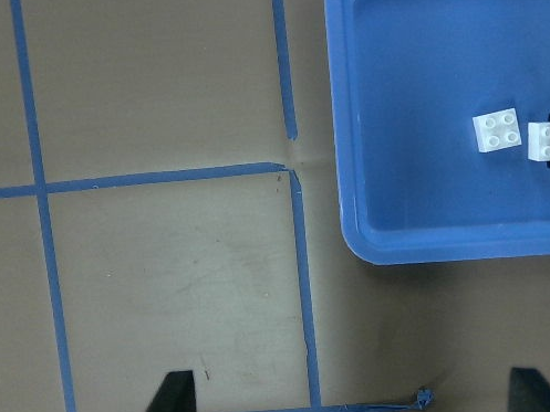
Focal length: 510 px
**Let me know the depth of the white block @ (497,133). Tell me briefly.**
Along the camera's viewing axis, the white block @ (497,133) is 442 mm out.

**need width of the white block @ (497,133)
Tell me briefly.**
The span of the white block @ (497,133) from edge to edge is 36 mm.

